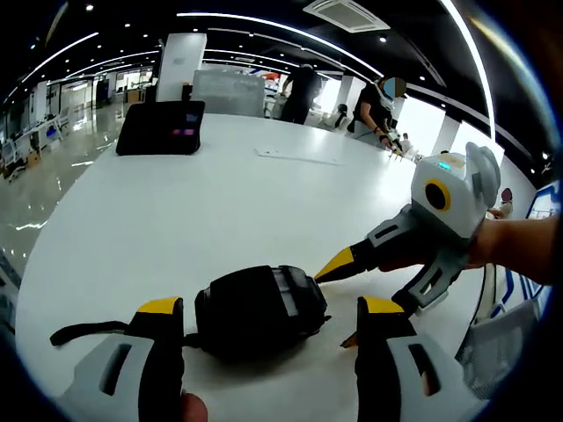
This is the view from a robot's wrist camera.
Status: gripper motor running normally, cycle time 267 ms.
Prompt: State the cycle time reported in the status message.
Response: 267 ms

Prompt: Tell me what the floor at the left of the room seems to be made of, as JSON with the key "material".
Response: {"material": "glossy tile"}

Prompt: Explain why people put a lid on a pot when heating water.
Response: A lid keeps heat in, so the water boils faster.

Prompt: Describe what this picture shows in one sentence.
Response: Grippers with yellow tips are around a black pouch-like object on a white table in a large, bright room with people in the background.

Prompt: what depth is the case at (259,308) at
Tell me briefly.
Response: Approximately 8 cm.

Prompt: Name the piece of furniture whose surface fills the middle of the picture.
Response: A white table

